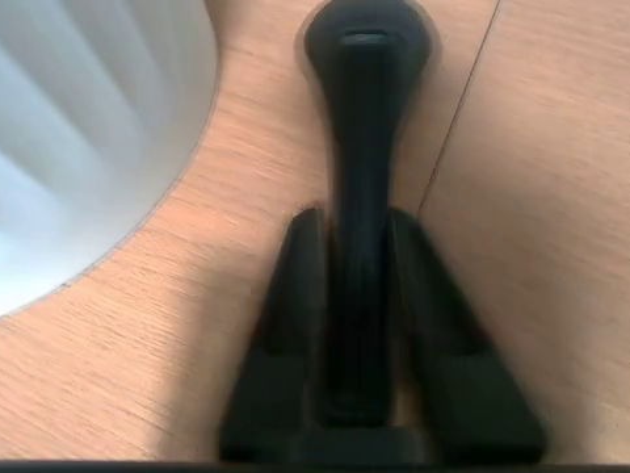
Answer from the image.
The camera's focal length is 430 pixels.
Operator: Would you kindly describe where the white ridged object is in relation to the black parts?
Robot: The white ridged object is to the left of the black parts.
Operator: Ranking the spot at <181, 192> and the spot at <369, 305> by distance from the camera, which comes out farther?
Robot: the spot at <181, 192>
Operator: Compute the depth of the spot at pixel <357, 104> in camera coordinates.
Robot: approximately 12.5 cm
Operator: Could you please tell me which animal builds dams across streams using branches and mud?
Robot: Beavers build dams across streams using branches and mud.
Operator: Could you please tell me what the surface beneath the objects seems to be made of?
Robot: Wood or wood laminate
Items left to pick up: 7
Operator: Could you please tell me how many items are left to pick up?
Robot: 7 items
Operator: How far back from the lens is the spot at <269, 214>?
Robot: approximately 13.1 cm
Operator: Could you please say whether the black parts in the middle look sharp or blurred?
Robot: Blurred
